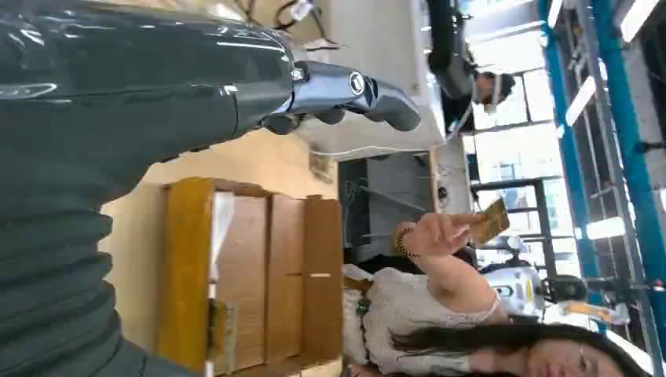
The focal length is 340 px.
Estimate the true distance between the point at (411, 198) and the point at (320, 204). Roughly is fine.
Somewhere around 177cm.

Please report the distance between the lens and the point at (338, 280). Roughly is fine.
It's roughly 42cm from the lens.

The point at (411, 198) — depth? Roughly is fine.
Around 214cm.

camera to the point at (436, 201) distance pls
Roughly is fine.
Roughly 206cm from the viewpoint.

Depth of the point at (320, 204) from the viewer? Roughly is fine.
The depth is 44cm.

